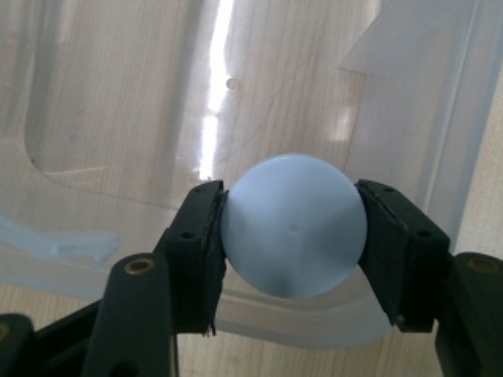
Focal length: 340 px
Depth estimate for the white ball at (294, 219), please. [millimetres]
85 millimetres

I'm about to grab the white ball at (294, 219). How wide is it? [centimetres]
3.7 centimetres

